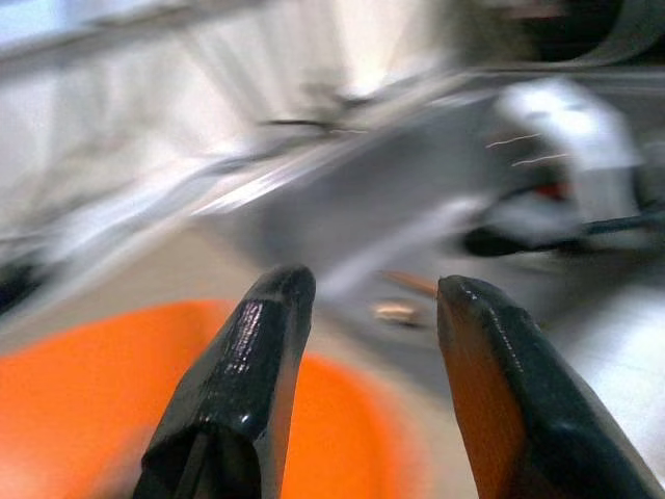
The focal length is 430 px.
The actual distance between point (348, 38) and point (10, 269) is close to 51.7 cm.
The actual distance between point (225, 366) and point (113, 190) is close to 50.6 cm.
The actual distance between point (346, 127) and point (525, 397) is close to 56.5 cm.
